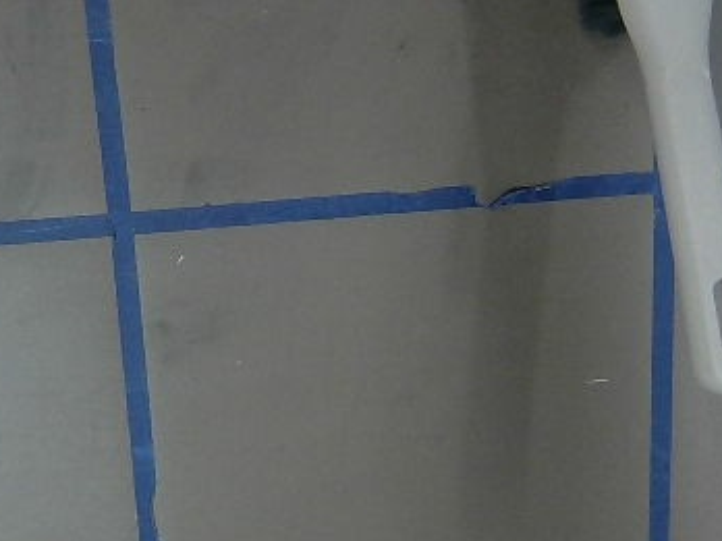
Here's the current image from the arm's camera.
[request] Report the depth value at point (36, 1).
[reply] 37.3 cm
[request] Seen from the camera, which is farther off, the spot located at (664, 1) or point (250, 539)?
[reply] Point (250, 539)
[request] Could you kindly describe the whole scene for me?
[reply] A dull grey surface is divided by strips of blue tape that cross one another, and one strip is torn partway along. A smooth white object comes in from the upper right, with something dark beside it at the top. A few small pale specks and a soft shadow can be seen on the surface.
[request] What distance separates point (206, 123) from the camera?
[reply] 39.6 cm
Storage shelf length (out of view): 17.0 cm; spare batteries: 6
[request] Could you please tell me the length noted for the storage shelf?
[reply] The storage shelf's noted length is 17.0 cm.
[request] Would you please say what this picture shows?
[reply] It shows a grey surface marked with strips of blue tape, with part of a smooth white object at the right edge.
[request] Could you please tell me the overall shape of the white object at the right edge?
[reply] Long, with a rounded end
